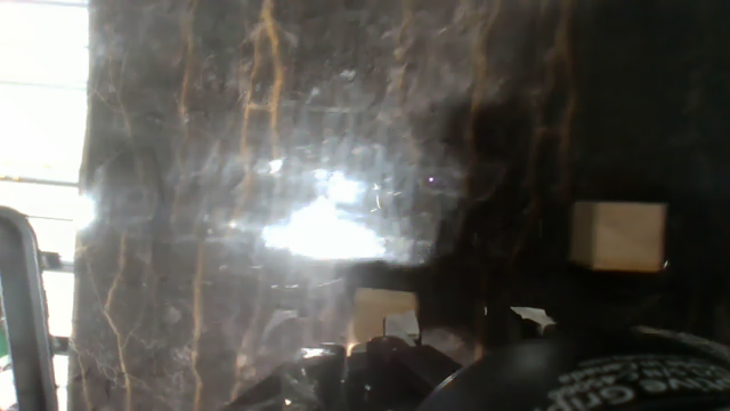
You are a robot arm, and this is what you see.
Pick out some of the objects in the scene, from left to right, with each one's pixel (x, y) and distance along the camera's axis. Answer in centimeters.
- black metal chair: [24, 305]; 26.8 cm
- beige wooden block: [371, 306]; 26.0 cm
- beige wooden block: [622, 236]; 23.2 cm

